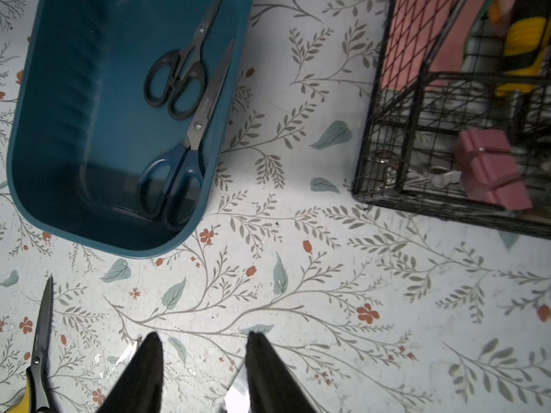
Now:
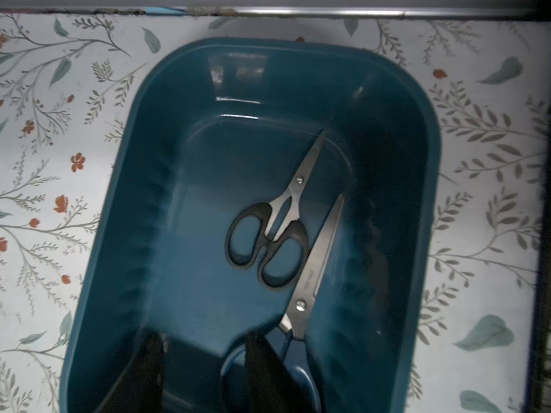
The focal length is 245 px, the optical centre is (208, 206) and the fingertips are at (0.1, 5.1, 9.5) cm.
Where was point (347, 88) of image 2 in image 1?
out of view
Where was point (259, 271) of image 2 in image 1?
[170, 108]
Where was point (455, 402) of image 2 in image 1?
[307, 187]
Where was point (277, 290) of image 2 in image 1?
[181, 118]
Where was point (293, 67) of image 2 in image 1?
out of view
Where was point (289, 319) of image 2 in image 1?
[189, 137]
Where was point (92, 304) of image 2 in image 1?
[25, 125]
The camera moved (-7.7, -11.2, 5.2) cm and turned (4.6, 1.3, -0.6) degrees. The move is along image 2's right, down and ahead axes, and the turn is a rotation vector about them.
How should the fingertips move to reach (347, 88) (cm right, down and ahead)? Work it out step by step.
Match in image 1: out of view, so can't triangulate
Estimated depth ≈ 14.9 cm
Right of the camera ≈ 8.5 cm
Down from the camera ≈ -6.7 cm
From the fingertips = (right, down, depth) − fingertips = (8.5, -6.7, 14.9) − (0.1, 5.1, 9.5) = (8.4, -11.8, 5.4) cm
If I closed now, would that point be between the fingertips? no
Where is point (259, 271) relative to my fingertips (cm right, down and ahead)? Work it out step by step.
Match in image 1: (170, 108)
Lens distortion: small, but non-square pixels can throw off triangulation
Estimated depth ≈ 17.8 cm
Right of the camera ≈ 3.8 cm
Down from the camera ≈ 4.4 cm
From the fingertips = (right, down, depth) − fingertips = (3.8, 4.4, 17.8) − (0.1, 5.1, 9.5) = (3.7, -0.7, 8.3) cm
If I closed now, would that point be between the fingertips? no
